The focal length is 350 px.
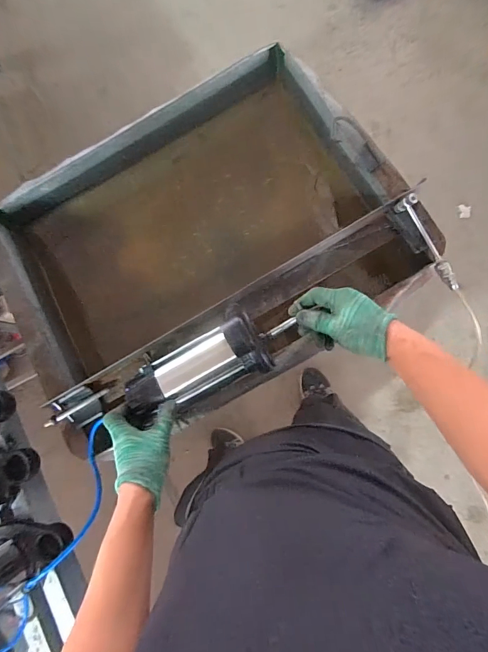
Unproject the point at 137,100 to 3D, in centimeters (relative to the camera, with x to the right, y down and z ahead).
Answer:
(-54.9, -116.5, 174.9)

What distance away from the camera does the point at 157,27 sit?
172.3cm

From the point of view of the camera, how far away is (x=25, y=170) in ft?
4.944

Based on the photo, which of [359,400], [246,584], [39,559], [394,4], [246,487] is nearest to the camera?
[246,584]

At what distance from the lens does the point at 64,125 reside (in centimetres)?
165.3

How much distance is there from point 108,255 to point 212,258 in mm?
250

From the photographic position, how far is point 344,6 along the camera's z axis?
1680mm

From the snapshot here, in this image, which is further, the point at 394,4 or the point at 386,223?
the point at 394,4

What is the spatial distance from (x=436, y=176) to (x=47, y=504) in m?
1.729

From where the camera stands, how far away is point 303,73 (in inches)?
26.74

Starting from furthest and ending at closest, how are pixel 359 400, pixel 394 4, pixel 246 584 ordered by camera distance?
pixel 394 4, pixel 359 400, pixel 246 584

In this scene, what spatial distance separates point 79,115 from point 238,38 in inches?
34.04

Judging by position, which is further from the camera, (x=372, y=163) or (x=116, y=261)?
(x=116, y=261)

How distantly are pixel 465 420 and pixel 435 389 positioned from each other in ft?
0.138

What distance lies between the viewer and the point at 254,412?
138.0 cm

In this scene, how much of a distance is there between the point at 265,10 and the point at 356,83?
55.2 cm

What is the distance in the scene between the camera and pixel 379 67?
1517mm

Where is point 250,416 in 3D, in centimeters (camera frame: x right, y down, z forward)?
(2.5, 35.3, 138.7)

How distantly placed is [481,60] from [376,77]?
0.441 meters

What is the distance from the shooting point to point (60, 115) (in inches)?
64.53

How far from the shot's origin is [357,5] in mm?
1656

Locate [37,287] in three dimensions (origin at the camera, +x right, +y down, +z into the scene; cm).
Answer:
(-43.9, -8.2, 72.9)
